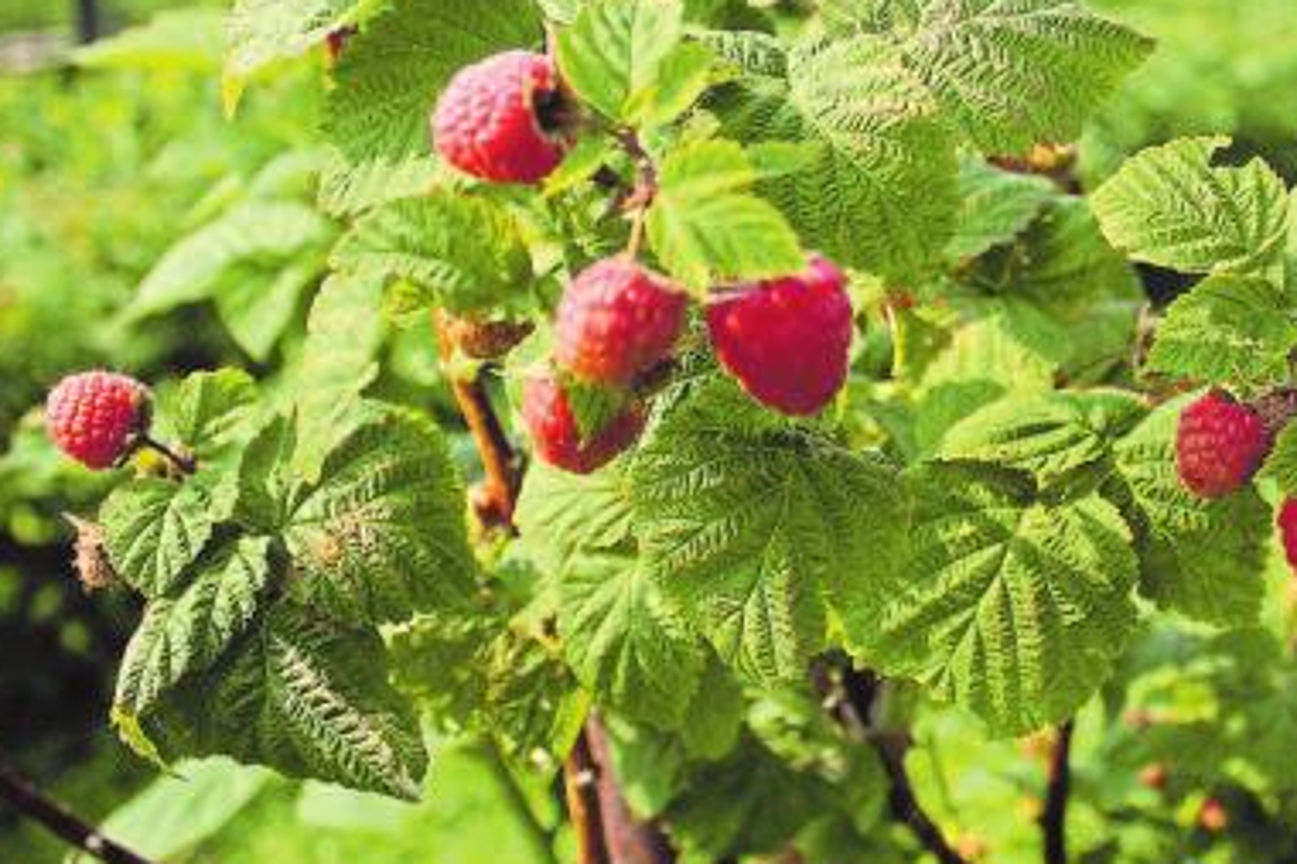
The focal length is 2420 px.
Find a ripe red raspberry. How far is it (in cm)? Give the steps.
Location: (786, 336)
Opposite edges: (783, 278), (786, 411)
Size in the image = √((786 - 783)² + (411 - 278)²) = 133 px
Actual size ≈ 2.0 cm
Depth = focal length × actual size / size in the image = 2420 × 2.0 / 133 = 36.4 cm
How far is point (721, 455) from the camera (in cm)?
41.0
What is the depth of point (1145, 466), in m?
0.44
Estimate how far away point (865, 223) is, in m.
0.39
